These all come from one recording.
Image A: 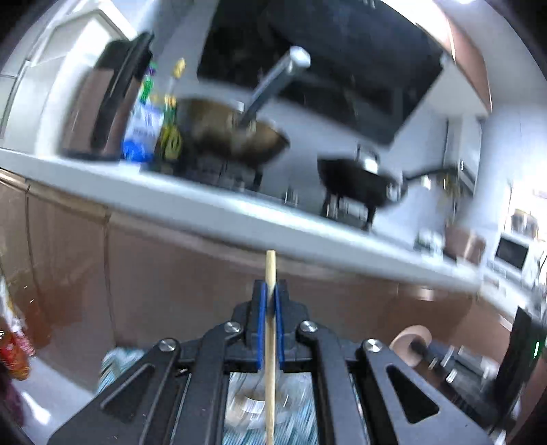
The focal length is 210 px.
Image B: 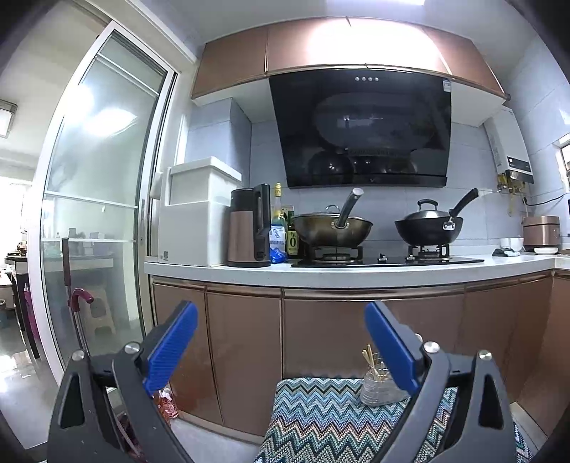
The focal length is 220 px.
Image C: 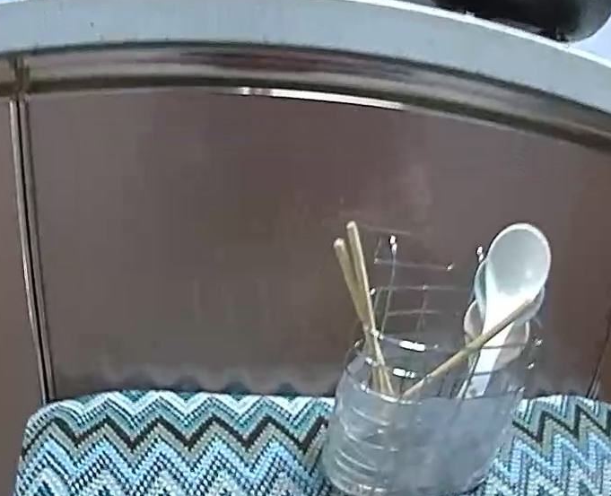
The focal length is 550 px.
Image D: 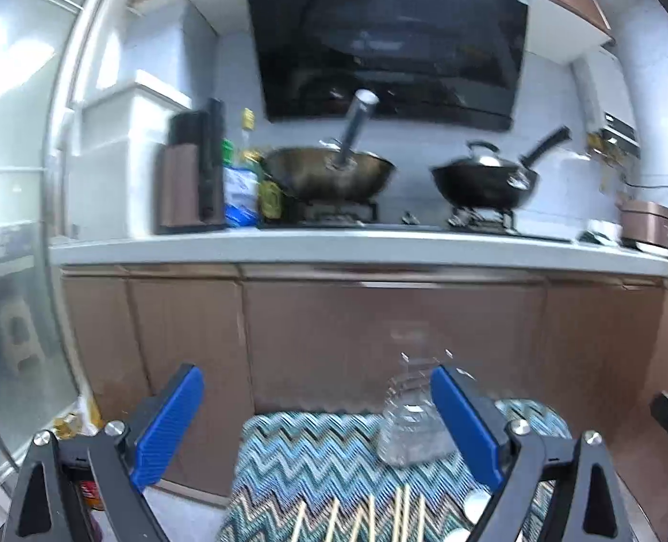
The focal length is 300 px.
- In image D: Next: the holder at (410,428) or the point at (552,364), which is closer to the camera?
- Weighing the holder at (410,428) against the point at (552,364) for camera distance, the nearer is the holder at (410,428).
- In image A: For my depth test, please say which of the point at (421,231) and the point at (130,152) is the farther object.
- Between the point at (421,231) and the point at (130,152), the greater distance from the camera belongs to the point at (421,231).
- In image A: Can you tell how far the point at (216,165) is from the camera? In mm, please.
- Seen from the camera, the point at (216,165) lies at a depth of 566 mm.
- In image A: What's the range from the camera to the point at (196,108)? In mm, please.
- The distance from the camera to the point at (196,108) is 376 mm.
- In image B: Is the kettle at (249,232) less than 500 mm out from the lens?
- No.
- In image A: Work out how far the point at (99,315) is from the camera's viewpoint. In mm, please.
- Looking through the camera, the point at (99,315) is about 287 mm away.
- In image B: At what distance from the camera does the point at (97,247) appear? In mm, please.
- Looking through the camera, the point at (97,247) is about 662 mm away.
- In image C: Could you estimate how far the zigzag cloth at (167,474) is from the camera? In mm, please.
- From the lens, the zigzag cloth at (167,474) is about 356 mm away.
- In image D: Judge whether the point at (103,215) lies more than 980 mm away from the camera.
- No.
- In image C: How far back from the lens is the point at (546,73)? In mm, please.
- Looking through the camera, the point at (546,73) is about 419 mm away.
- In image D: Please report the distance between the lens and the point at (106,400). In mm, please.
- The point at (106,400) lies at roughly 566 mm from the camera.
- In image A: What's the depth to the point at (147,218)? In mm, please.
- Seen from the camera, the point at (147,218) lies at a depth of 255 mm.
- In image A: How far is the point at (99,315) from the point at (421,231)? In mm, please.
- The point at (99,315) and the point at (421,231) sit about 1430 mm from each other.
